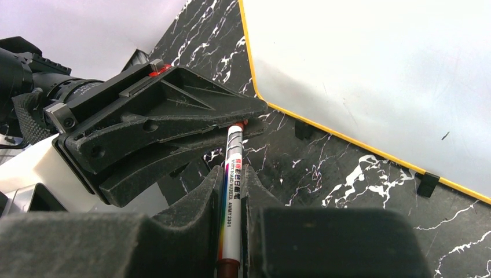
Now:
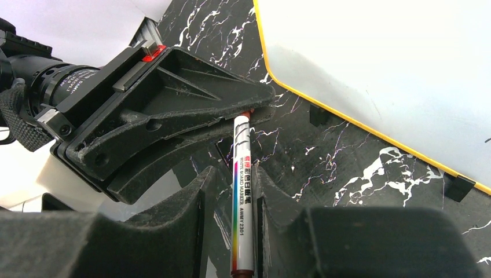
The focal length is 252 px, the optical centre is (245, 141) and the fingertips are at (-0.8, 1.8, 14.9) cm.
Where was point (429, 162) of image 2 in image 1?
[402, 164]
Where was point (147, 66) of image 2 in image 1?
[152, 79]
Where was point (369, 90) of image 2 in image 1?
[346, 102]
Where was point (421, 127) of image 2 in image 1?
[391, 132]
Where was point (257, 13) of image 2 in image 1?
[246, 38]
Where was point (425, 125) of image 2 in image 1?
[394, 130]
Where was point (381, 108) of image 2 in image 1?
[357, 117]
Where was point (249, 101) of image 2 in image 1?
[242, 112]
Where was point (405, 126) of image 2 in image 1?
[377, 132]
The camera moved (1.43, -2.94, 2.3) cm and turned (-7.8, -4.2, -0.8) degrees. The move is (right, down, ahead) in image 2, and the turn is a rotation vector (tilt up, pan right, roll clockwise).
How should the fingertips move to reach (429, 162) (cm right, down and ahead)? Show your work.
In image 1: (402, 164)
Lens distortion: small
Corrected for the turn = (402, 164) rotated by (7.8, 4.2, 0.8) degrees = (428, 132)
Parallax in y = 132 − 162 = -30 px
Pixels from centre = 132 − 141 = -9 px
Depth = (focal length × move down − pixels from centre × move ahead) ÷ parallax = (252 × (-2.94) − (-9) × 2.3) ÷ (-30) = (-740.88 − (-20.7)) ÷ (-30) = -720.18 ÷ (-30) = 24.0 cm
Right of the camera ≈ 17.8 cm
Down from the camera ≈ 2.0 cm
Offset = (right, down, depth) − fingertips = (17.8, 2.0, 24.0) − (-0.8, 1.8, 14.9) = (18.6, 0.2, 9.1) cm
Between the fingers? no
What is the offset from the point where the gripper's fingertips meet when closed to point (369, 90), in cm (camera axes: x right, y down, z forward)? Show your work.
In image 1: (346, 102)
Lens distortion: small
Corrected for the turn = (346, 102) rotated by (7.8, 4.2, 0.8) degrees = (373, 66)
Parallax in y = 66 − 90 = -24 px
Pixels from centre = 66 − 141 = -75 px
Depth = (focal length × move down − pixels from centre × move ahead) ÷ parallax = (252 × (-2.94) − (-75) × 2.3) ÷ (-24) = (-740.88 − (-172.5)) ÷ (-24) = -568.38 ÷ (-24) = 23.7 cm
Right of the camera = (x − centre x) × depth ÷ focal length = (369 − 245) × 23.7 ÷ 252 = 11.7 cm
Down from the camera = (y − centre y) × depth ÷ focal length = (90 − 141) × 23.7 ÷ 252 = -4.8 cm
Offset = (right, down, depth) − fingertips = (11.7, -4.8, 23.7) − (-0.8, 1.8, 14.9) = (12.5, -6.6, 8.8) cm
Between the fingers? no
